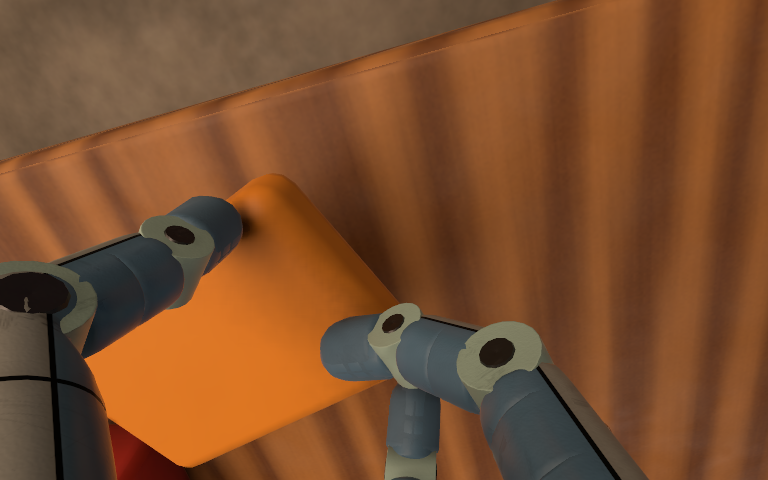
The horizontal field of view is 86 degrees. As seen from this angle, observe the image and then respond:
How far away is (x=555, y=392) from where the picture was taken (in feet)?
0.222

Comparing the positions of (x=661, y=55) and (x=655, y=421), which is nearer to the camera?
(x=661, y=55)

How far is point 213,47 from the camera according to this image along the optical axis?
2.922 ft

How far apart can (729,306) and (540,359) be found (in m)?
0.239

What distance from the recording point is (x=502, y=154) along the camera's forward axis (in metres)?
0.202

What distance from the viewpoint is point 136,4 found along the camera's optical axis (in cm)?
85.6

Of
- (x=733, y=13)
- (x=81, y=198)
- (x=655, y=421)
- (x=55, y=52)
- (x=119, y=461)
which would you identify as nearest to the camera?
(x=733, y=13)

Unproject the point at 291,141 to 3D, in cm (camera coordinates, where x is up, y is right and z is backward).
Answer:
(4.8, -4.5, -20.0)

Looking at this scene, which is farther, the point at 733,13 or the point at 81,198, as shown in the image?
the point at 81,198

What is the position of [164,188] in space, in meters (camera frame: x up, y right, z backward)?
(0.026, -0.112, -0.211)

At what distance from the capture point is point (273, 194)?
5.00 inches

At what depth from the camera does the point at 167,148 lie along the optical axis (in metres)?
0.201

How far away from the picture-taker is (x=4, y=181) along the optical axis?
0.210m

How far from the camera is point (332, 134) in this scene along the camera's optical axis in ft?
0.649

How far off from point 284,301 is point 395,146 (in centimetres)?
9.8

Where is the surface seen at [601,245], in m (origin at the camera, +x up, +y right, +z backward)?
(-0.003, 0.117, -0.223)

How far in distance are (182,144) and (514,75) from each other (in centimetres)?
16.0

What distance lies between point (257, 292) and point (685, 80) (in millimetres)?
205

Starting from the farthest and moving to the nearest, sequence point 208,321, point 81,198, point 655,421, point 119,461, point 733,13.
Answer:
point 655,421, point 119,461, point 81,198, point 733,13, point 208,321

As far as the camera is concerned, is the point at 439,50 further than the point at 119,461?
No

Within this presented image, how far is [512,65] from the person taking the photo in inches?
7.25

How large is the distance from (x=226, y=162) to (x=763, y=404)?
1.206 ft
